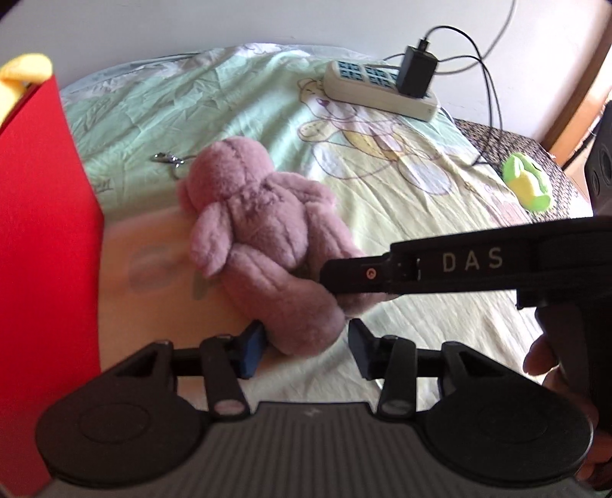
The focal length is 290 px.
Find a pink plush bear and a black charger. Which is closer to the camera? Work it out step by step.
Pink plush bear: at (264, 225), depth ≈ 16.2 cm
Black charger: at (419, 64), depth ≈ 28.6 cm
Comparison: 16.2 < 28.6
Closer: pink plush bear
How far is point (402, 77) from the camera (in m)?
0.316
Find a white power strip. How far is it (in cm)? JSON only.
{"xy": [366, 85], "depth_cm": 32.5}
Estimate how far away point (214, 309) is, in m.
0.166
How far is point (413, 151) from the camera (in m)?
0.305
